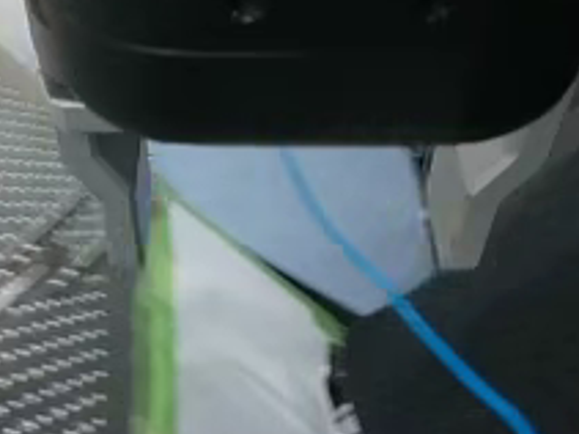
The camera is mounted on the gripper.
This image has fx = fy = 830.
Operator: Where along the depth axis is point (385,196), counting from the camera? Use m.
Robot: 1.246 metres
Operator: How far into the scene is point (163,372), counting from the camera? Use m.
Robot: 0.590 metres
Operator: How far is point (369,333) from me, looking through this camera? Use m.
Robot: 0.954 metres
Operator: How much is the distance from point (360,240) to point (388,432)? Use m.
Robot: 0.327 metres
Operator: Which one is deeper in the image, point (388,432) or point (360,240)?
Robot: Point (360,240)
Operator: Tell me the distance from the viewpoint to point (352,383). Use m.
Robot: 0.916 metres
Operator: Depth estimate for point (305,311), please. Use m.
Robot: 0.949 metres
